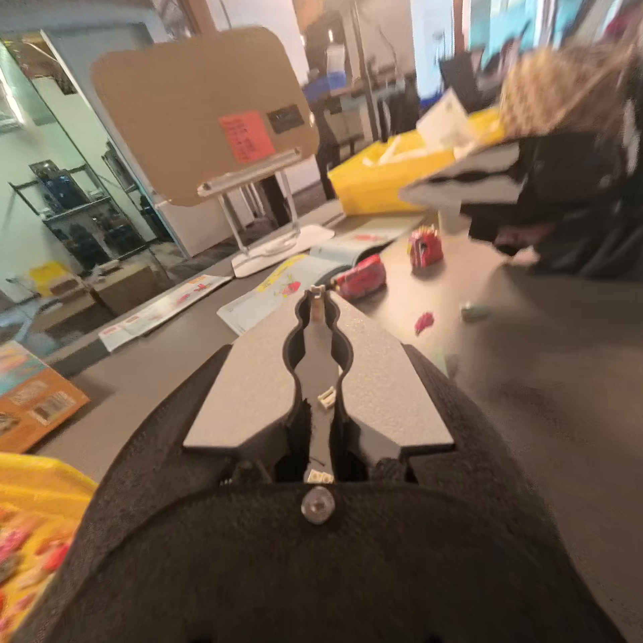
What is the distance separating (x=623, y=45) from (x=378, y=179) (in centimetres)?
41.7

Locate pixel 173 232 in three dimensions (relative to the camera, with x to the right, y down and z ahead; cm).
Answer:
(-200.8, -120.5, 365.5)

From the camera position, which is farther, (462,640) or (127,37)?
(127,37)

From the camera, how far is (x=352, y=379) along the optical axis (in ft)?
0.270

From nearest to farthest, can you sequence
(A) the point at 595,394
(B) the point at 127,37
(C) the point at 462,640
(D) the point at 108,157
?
(C) the point at 462,640, (A) the point at 595,394, (B) the point at 127,37, (D) the point at 108,157

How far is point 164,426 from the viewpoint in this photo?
0.223 feet

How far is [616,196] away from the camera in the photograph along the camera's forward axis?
19.5 centimetres

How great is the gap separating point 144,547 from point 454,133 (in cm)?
69.9

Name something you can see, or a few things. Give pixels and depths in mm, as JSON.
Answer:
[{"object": "grey table", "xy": [522, 400], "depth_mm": 179}]

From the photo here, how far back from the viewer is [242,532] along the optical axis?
0.153ft

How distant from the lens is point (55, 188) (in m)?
4.342

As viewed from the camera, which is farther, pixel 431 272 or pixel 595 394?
pixel 431 272

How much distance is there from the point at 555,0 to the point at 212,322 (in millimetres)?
6171

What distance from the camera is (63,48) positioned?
2667mm

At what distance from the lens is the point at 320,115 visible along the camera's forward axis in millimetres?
2498

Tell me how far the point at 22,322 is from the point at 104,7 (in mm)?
4052

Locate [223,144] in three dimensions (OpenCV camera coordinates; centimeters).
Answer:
(-17.8, -31.9, 48.7)

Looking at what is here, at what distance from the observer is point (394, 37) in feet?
15.242
